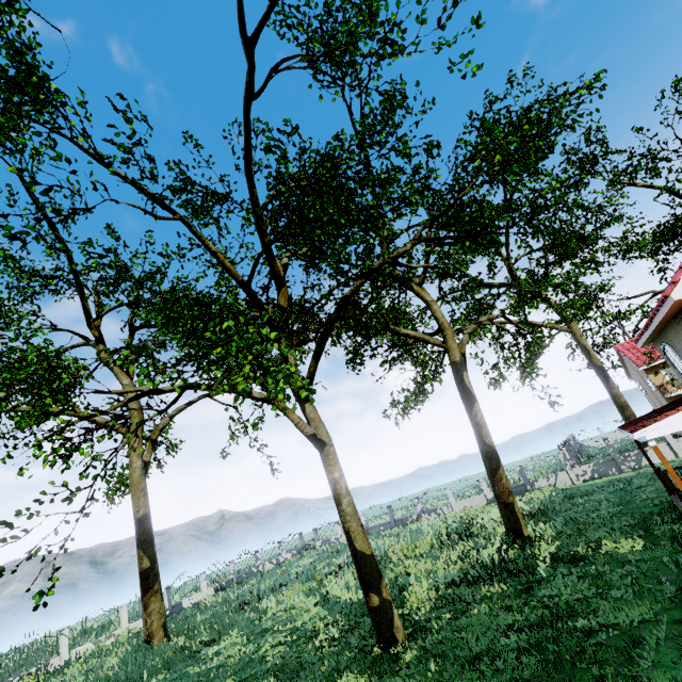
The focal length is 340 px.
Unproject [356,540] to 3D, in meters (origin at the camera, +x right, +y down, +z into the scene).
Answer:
(0.49, 6.28, 10.71)

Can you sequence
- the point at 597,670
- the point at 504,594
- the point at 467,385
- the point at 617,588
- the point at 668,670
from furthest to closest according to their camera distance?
the point at 467,385 → the point at 504,594 → the point at 617,588 → the point at 597,670 → the point at 668,670

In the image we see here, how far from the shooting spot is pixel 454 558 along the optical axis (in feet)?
52.0

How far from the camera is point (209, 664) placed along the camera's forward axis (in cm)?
1305

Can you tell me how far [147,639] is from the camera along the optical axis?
700 inches

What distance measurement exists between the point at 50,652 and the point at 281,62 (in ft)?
126

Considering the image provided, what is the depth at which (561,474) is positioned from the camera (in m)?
25.9

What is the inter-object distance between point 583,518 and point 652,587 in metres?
8.69

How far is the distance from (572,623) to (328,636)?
27.2ft

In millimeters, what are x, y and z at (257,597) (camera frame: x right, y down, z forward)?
(-5385, 16499, 21953)

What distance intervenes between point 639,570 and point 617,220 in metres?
34.3

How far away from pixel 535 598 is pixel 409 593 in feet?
18.3

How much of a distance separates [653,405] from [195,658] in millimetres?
46845

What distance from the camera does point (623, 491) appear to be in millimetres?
17922

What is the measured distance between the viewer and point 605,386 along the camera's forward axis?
31719mm

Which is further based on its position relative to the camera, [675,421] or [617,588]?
[675,421]

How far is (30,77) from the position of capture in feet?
31.0

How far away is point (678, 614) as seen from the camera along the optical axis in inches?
270

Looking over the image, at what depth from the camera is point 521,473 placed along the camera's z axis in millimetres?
27328

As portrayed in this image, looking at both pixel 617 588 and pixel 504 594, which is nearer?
pixel 617 588

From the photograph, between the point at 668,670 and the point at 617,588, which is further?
the point at 617,588

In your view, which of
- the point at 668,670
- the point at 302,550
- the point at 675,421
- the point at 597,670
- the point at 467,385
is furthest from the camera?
the point at 302,550

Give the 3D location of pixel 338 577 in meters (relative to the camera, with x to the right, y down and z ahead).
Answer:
(-0.16, 13.93, 20.12)
